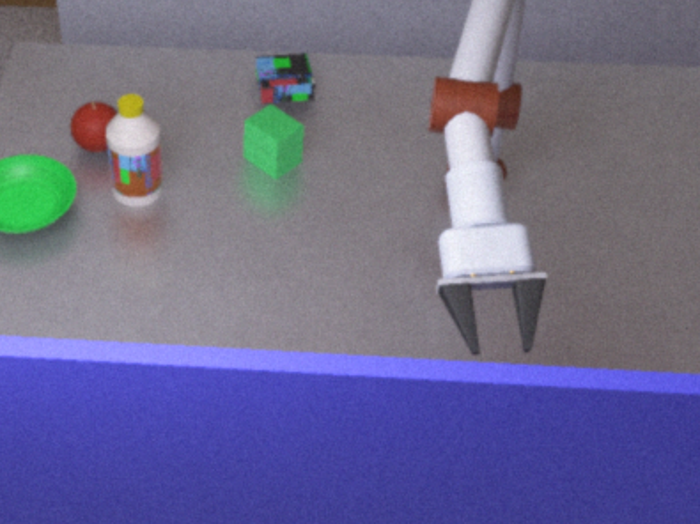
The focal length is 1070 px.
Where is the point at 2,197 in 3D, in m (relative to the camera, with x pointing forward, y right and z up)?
(1.290, -0.429, 0.079)

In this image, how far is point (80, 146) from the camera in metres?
1.338

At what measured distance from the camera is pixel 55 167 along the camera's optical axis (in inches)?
51.37

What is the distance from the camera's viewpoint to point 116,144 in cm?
123.3

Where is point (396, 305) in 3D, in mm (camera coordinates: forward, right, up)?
(1233, 51, -48)

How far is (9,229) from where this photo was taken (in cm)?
124.9

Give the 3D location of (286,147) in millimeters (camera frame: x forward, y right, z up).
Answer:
(1328, -78, 142)

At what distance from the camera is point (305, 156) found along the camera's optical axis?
54.64 inches

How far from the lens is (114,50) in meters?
1.510

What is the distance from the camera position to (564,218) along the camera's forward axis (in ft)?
4.422

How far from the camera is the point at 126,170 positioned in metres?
1.259

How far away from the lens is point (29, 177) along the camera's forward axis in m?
1.310

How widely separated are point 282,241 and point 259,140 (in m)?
0.139

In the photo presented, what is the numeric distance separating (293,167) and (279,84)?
0.462ft

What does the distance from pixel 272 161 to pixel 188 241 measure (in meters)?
0.154
